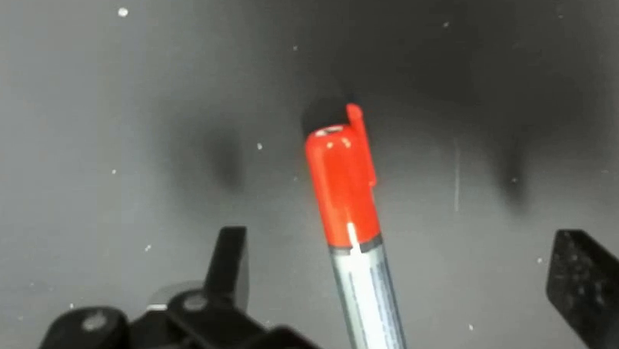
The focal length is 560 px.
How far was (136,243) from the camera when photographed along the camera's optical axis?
0.647 feet

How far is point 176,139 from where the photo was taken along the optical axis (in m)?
0.187

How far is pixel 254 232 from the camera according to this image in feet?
0.646

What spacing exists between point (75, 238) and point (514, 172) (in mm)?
154

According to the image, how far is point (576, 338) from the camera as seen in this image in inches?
8.35

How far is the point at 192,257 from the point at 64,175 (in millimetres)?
52

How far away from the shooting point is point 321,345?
210mm

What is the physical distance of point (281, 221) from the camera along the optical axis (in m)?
0.196

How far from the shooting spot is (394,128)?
18.8 cm

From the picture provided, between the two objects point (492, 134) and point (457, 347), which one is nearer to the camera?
point (492, 134)

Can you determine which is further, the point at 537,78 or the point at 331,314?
the point at 331,314

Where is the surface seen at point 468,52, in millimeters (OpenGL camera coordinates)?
(51, 39, -182)

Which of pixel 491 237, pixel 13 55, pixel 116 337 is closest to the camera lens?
pixel 116 337

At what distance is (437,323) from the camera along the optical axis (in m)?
0.209

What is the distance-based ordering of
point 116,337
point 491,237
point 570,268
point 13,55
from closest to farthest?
1. point 116,337
2. point 570,268
3. point 13,55
4. point 491,237

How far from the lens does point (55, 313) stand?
8.04 inches

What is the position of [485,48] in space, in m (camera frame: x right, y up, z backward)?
(0.056, 0.040, -0.181)

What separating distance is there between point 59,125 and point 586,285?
0.535ft

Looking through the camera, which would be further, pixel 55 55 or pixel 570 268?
pixel 55 55

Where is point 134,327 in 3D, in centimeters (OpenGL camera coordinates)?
(-3.5, -3.1, -11.3)

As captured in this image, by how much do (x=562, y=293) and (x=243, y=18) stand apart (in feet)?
0.403

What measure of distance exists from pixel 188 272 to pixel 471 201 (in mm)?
103
